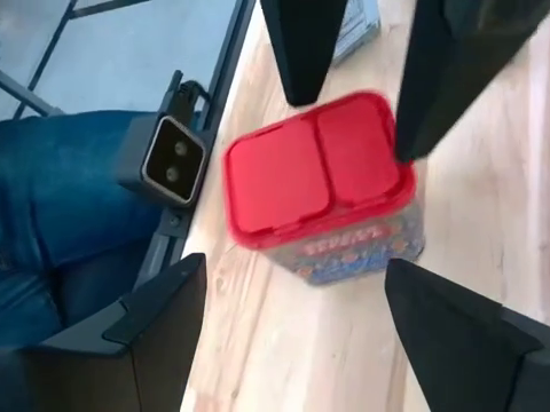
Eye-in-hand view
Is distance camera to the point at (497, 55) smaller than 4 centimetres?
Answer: No
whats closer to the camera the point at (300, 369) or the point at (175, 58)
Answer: The point at (300, 369)
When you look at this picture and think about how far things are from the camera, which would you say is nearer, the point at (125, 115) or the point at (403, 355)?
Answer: The point at (403, 355)
